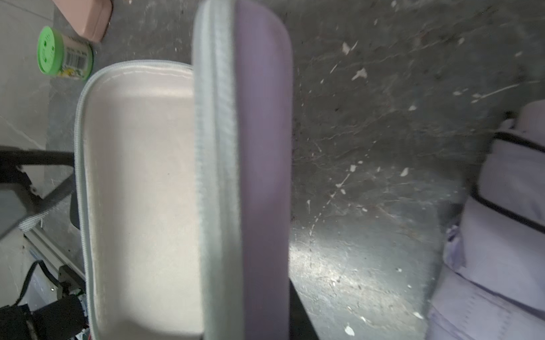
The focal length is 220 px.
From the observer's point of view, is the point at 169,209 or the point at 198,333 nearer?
the point at 198,333

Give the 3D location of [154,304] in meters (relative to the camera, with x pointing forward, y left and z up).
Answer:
(0.131, 0.069, -0.073)

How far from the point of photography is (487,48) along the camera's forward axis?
15.7 cm

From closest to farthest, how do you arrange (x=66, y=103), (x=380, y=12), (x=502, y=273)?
(x=502, y=273) < (x=380, y=12) < (x=66, y=103)

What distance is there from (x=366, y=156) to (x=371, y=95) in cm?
4.8

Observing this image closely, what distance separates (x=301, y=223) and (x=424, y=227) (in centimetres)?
9.8

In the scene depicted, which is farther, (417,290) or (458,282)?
(417,290)

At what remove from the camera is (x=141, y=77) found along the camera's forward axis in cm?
11.0

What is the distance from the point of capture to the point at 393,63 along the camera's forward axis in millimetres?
180

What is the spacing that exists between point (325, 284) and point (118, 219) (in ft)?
0.58

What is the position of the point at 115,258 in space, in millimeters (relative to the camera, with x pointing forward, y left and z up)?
(126, 90, -47)

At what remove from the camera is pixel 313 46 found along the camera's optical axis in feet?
0.67

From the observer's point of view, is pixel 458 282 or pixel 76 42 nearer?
pixel 458 282

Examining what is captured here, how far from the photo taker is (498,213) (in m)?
0.15

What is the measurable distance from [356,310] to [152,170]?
19.6 cm

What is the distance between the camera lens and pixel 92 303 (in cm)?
12.7

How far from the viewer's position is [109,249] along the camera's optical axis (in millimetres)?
125

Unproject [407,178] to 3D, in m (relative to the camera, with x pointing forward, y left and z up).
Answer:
(0.181, -0.105, -0.006)

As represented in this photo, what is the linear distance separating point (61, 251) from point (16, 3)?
1.596 ft

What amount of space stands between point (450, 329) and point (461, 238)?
0.178 ft

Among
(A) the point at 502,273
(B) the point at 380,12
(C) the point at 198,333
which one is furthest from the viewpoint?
(B) the point at 380,12

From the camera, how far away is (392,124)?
7.20 inches

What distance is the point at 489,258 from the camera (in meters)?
0.15
